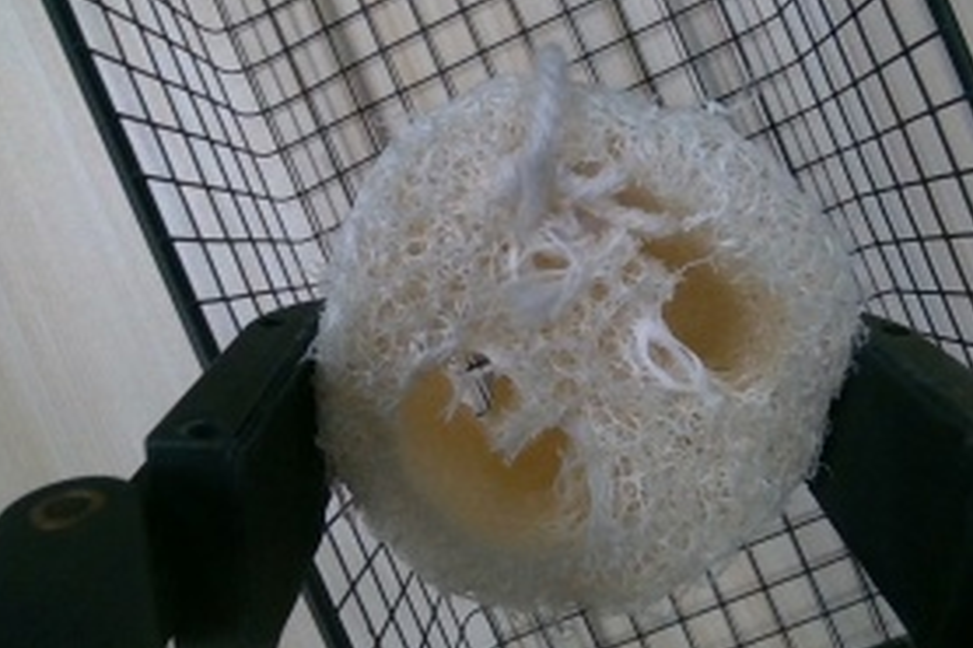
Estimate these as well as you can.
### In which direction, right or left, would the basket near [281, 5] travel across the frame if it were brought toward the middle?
Right

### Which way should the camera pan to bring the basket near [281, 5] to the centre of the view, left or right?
Left

